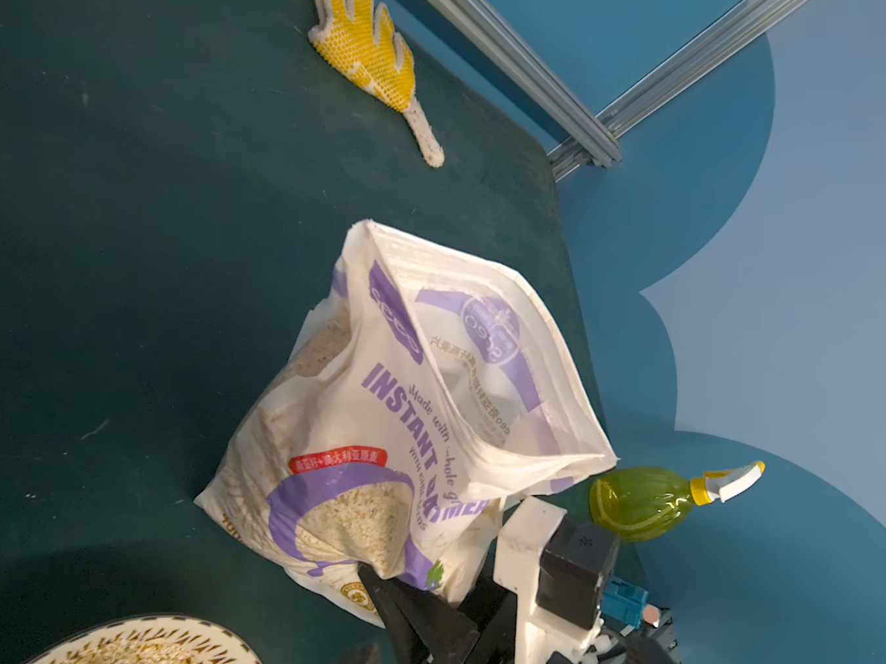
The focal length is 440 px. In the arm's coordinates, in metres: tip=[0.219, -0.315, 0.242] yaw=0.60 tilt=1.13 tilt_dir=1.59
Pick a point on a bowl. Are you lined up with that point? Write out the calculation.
Bowl: pixel (204, 638)
Where the gripper would land if lowered straight down: (214, 615)
Offset right in the image ≈ -0.001 m
Offset up in the image ≈ -0.009 m
Image right, in the arm's axes = (cos(yaw), sin(yaw)) = (cos(0.60), sin(0.60)) = (0.825, 0.565)
Image up, in the arm's axes = (-sin(yaw), cos(yaw)) = (-0.565, 0.825)
Move = offset right × image right + offset up × image up = -0.001 × (0.825, 0.565) + (-0.009) × (-0.565, 0.825) = (0.004, -0.008) m
New position = tip + move = (0.219, -0.315) + (0.004, -0.008) = (0.223, -0.323) m
Distance to move = √(0.004² + (-0.008)²) = 0.009 m
Lined up (within 0.02 m)? 0.009 < 0.02, so yes
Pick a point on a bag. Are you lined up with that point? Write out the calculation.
Bag: pixel (401, 408)
Where the gripper would land if lowered straight down: (214, 615)
Offset right in the image ≈ 0.008 m
Offset up in the image ≈ 0.067 m
Image right, in the arm's axes = (cos(yaw), sin(yaw)) = (cos(0.60), sin(0.60)) = (0.825, 0.565)
Image up, in the arm's axes = (-sin(yaw), cos(yaw)) = (-0.565, 0.825)
Move = offset right × image right + offset up × image up = 0.008 × (0.825, 0.565) + 0.067 × (-0.565, 0.825) = (-0.031, 0.060) m
New position = tip + move = (0.219, -0.315) + (-0.031, 0.060) = (0.188, -0.255) m
Distance to move = √((-0.031)² + 0.060²) = 0.068 m
Lined up (within 0.02 m)? 0.068 ≥ 0.02, so no
